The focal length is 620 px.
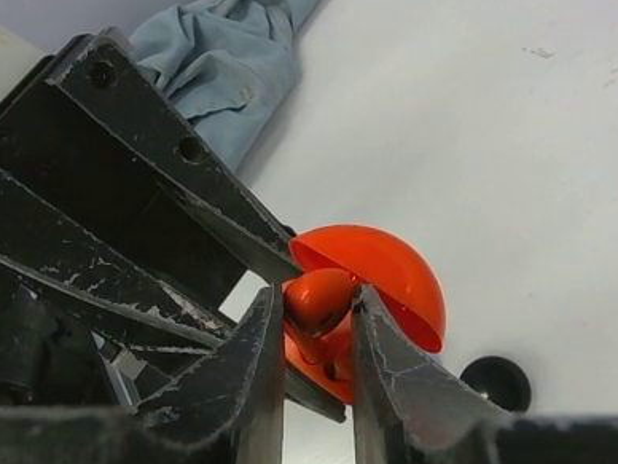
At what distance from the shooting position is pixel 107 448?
0.033m

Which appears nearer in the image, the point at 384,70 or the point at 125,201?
the point at 125,201

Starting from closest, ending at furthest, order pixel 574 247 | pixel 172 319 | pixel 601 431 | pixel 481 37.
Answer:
1. pixel 601 431
2. pixel 172 319
3. pixel 574 247
4. pixel 481 37

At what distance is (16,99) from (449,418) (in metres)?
0.156

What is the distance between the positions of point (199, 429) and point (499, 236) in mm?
442

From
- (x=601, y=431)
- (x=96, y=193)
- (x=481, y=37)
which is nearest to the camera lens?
(x=601, y=431)

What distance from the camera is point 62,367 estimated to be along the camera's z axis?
1.665ft

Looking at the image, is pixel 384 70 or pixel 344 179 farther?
pixel 384 70

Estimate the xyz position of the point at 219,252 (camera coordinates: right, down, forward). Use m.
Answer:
(-0.032, 0.007, 0.226)

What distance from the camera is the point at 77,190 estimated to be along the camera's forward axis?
19.1 centimetres

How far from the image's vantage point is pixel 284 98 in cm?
63.0

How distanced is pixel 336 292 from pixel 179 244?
0.308ft

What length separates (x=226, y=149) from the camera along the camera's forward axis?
572mm

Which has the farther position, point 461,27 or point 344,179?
point 461,27

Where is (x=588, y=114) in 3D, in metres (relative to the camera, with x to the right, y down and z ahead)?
(0.231, -0.097, 0.504)

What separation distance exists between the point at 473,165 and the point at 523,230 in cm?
7.5

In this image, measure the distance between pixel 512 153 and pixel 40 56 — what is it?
0.407 meters

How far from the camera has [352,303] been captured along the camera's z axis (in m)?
0.134

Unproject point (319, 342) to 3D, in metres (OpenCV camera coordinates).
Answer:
(0.003, 0.027, 0.151)

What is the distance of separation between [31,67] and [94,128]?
0.026 metres

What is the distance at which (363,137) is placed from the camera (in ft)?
1.880

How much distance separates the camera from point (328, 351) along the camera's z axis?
0.153 meters

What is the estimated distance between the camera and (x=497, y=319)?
0.451 m
